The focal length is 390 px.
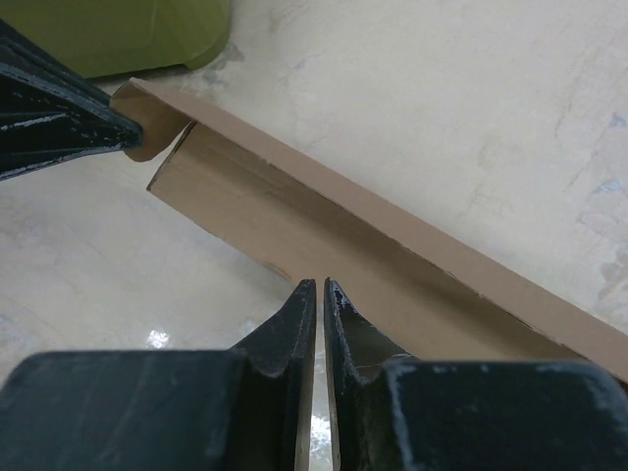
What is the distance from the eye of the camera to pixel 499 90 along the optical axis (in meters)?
0.40

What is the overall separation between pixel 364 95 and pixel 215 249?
228 mm

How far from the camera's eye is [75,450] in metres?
0.03

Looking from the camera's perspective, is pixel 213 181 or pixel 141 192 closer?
pixel 213 181

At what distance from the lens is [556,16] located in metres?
0.41

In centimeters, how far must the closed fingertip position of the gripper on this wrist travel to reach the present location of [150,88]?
12.7

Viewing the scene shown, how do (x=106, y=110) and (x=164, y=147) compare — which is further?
(x=164, y=147)

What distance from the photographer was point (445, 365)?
0.03m

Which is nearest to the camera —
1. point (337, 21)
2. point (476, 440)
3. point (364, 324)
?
point (476, 440)

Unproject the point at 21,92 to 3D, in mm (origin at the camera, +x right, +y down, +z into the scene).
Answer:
(-126, -62, 159)

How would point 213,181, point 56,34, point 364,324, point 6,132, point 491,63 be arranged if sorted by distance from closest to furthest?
point 364,324, point 6,132, point 213,181, point 56,34, point 491,63

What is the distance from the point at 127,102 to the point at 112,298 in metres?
0.27

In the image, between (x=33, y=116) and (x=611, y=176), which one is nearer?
(x=33, y=116)

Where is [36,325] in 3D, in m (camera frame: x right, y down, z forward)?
(-0.300, 0.088, 0.401)

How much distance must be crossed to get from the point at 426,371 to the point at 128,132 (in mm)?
209

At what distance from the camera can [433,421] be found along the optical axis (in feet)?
0.10

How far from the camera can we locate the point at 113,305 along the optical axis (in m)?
0.40

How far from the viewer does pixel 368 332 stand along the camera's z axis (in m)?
0.09

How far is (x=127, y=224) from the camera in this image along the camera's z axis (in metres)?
0.41

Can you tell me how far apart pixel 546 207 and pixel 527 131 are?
0.08 metres

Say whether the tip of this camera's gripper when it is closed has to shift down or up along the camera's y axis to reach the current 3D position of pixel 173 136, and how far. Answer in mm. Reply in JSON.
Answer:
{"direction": "up", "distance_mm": 79}

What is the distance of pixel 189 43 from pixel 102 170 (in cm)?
17.0

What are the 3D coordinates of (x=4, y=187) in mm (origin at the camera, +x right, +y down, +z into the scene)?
(-367, -62, 441)

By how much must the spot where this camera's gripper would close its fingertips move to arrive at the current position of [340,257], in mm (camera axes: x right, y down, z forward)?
(11, -10, 48)

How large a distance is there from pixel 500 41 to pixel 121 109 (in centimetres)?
39.5

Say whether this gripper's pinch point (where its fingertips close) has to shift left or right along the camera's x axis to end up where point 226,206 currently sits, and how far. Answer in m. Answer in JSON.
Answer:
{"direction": "left", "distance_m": 0.051}

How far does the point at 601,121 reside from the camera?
0.38 meters
